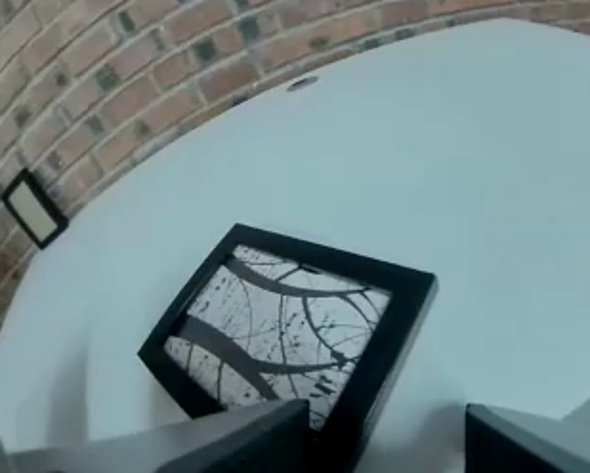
> Looking at this photo, what's the depth of the surface at [270, 470]? In cm, please. No need to be exact. Spell it out.
Seven centimetres.
> Straight-line distance, the surface at [212, 140] to the surface at [495, 245]? In cm, please. No need to be exact. Spell it out.
Forty-four centimetres.
> Give me the range from the camera to the surface at [212, 140]. In cm, please. No need to be exact. Spell it out.
Forty-seven centimetres.
> Of the surface at [457, 287] and the surface at [161, 84], which lies nearer to the camera?
The surface at [457, 287].
> Any idea how far the surface at [161, 84] is from the surface at [419, 300]? In cm, please. No need to be exact. Spell it out.
Sixty centimetres.
> What's the camera's distance to the surface at [419, 300]? In cm, please. No need to be exact. Spell it out.
Thirteen centimetres.
